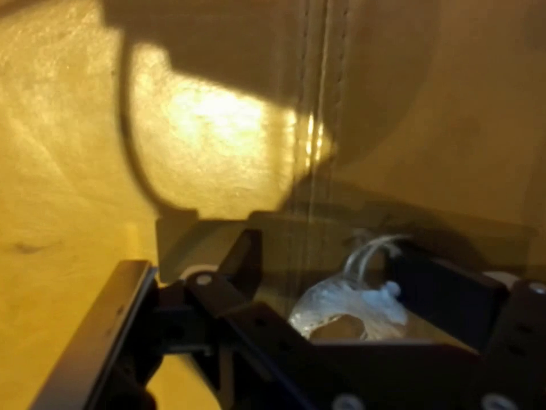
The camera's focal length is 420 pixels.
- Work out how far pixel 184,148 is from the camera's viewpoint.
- 14.5 cm
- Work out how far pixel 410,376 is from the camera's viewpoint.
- 8.7 cm
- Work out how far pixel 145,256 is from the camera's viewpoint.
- 15.6 cm
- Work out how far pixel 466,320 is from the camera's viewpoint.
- 12.7 cm
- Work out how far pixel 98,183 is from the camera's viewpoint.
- 15.1 cm
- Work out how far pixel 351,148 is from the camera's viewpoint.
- 14.0 cm
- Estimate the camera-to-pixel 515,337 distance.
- 9.0 cm
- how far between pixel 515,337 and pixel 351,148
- 7.2 cm
